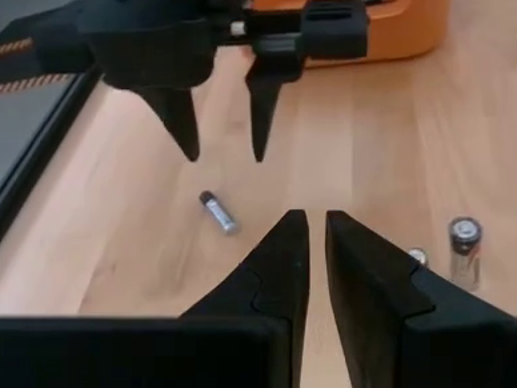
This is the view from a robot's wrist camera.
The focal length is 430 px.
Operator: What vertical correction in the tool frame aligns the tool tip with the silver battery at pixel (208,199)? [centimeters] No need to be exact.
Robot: 9 centimeters down.
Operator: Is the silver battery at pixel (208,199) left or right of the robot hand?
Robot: Left.
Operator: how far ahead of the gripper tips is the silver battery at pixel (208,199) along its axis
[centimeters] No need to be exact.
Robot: 19 centimeters.
